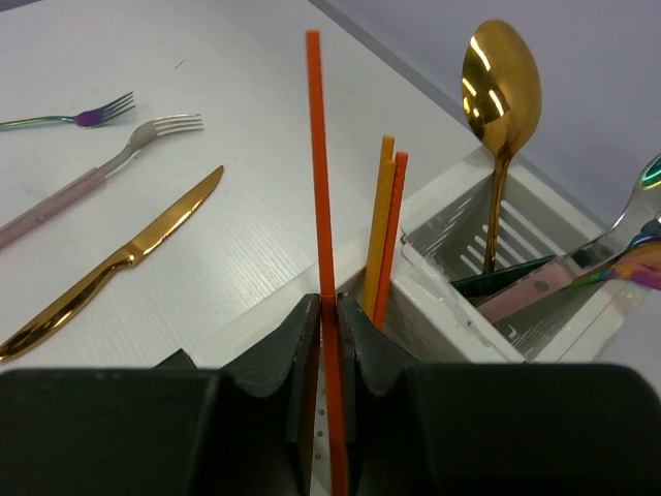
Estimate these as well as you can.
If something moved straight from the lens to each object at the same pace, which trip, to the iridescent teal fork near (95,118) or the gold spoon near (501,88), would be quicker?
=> the gold spoon
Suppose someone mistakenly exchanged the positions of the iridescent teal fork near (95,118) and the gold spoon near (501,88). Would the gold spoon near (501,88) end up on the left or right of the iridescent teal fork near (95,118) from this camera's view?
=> left
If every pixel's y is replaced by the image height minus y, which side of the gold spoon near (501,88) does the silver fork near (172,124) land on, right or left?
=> left
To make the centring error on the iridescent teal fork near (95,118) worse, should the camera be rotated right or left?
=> right
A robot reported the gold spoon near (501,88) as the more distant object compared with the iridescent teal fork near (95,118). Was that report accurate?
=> no
